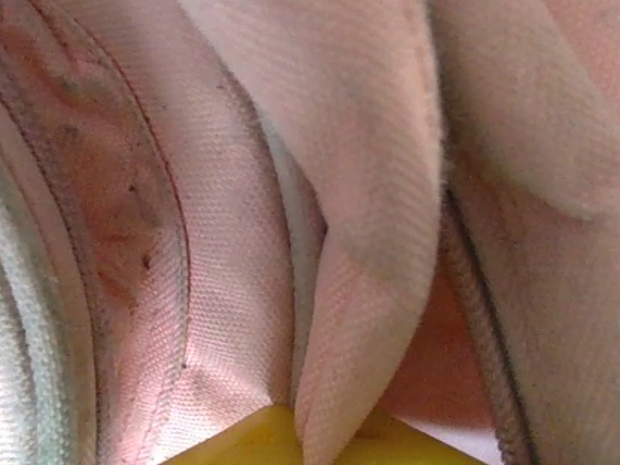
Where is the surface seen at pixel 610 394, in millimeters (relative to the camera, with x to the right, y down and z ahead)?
(33, 18, 65)

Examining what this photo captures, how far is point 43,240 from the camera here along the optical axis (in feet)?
0.292

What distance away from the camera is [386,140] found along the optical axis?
62mm

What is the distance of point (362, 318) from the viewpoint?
6.7 centimetres

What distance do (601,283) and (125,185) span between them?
6.8cm

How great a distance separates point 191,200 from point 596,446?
63 millimetres

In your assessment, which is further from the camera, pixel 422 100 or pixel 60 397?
pixel 60 397

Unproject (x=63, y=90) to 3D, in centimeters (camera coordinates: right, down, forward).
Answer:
(-3.7, -2.2, 8.8)

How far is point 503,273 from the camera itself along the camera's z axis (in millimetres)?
69

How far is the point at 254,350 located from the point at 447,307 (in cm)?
3.1

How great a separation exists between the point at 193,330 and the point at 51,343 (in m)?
0.022

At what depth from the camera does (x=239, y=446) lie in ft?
0.250

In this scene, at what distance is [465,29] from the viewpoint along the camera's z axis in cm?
6.2

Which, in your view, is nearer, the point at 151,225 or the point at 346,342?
the point at 346,342

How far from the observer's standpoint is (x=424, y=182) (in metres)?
0.063

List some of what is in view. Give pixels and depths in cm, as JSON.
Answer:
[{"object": "student bag", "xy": [345, 84], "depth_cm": 6.1}]

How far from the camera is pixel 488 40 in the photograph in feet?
0.204
